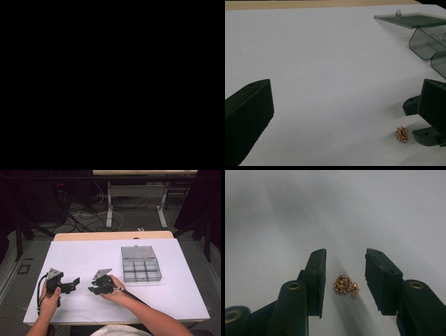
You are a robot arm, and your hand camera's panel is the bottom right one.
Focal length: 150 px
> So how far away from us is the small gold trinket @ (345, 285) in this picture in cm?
approx. 13.0 centimeters
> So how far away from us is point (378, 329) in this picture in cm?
approx. 11.2 centimeters
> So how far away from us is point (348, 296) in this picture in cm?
approx. 12.6 centimeters
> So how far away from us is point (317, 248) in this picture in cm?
approx. 15.4 centimeters
